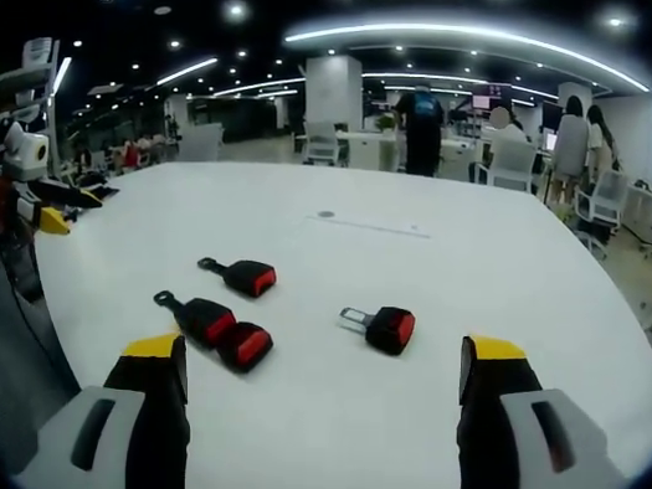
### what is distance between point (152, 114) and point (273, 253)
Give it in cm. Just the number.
735.4

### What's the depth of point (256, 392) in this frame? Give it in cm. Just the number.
22.3

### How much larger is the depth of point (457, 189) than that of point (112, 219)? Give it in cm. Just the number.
19.8

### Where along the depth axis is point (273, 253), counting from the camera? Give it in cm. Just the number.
47.7

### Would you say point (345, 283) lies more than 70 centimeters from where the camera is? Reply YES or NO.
NO

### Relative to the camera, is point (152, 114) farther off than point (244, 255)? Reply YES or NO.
YES

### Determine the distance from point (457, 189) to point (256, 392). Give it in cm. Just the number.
92.2

